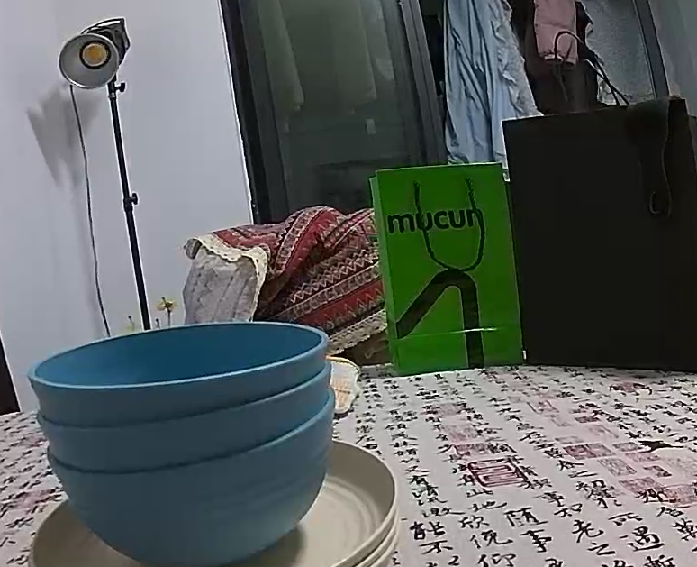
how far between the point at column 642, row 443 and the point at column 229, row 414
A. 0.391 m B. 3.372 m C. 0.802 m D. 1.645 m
A. 0.391 m
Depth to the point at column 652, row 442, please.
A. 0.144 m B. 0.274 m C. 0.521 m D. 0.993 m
C. 0.521 m
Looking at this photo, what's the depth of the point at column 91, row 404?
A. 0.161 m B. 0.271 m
B. 0.271 m
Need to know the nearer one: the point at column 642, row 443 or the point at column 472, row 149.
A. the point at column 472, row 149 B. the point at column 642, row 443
B. the point at column 642, row 443
